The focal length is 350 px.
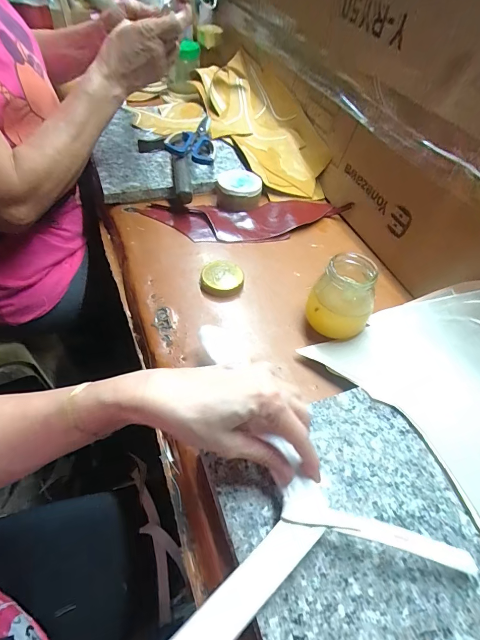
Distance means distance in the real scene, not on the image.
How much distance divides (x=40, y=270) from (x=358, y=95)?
0.514 metres

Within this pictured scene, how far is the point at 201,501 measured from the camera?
30.8cm

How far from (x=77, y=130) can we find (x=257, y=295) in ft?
0.984

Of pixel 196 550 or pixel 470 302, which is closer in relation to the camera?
pixel 196 550

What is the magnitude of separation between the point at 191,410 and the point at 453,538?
0.234 metres

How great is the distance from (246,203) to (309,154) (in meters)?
0.172

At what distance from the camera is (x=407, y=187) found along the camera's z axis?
437 mm

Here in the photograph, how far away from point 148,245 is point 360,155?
1.098ft

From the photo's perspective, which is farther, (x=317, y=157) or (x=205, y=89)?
(x=205, y=89)

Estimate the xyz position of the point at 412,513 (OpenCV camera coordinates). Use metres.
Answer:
(0.140, 0.157, 0.286)

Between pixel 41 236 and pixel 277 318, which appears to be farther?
pixel 41 236

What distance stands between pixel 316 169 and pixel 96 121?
0.346 m

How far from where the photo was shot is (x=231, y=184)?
528 millimetres

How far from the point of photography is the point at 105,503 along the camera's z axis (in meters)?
0.435

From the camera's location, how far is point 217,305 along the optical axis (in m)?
0.437

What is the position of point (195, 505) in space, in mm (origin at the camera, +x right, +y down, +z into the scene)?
(-39, 163, 309)

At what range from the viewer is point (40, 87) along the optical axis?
0.455 m

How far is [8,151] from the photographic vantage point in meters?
0.398

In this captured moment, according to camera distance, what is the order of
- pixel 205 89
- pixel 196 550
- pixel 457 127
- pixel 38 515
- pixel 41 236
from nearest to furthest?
pixel 196 550 → pixel 457 127 → pixel 38 515 → pixel 41 236 → pixel 205 89

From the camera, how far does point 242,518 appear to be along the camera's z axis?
0.888 feet

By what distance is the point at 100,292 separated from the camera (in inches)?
24.16

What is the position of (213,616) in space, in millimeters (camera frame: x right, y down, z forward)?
(-18, 197, 234)

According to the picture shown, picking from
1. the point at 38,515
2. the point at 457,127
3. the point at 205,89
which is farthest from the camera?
the point at 205,89
